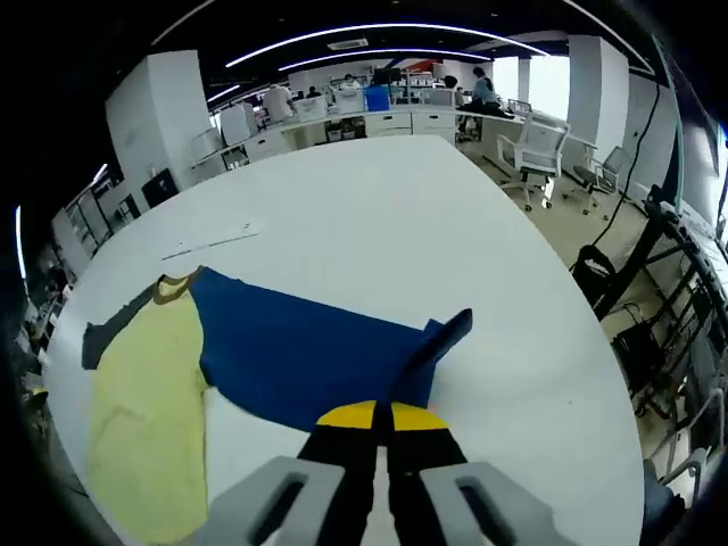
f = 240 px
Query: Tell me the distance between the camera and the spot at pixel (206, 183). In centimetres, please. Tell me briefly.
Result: Maybe 75.6 centimetres.
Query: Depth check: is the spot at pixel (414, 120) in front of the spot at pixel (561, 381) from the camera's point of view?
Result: Nope
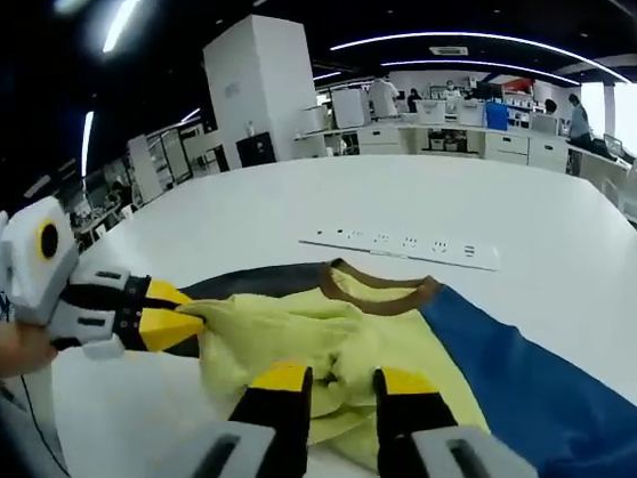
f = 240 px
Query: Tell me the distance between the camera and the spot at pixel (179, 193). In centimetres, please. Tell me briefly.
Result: Maybe 121.9 centimetres.
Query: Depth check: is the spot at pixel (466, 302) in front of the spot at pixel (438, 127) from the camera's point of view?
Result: Yep
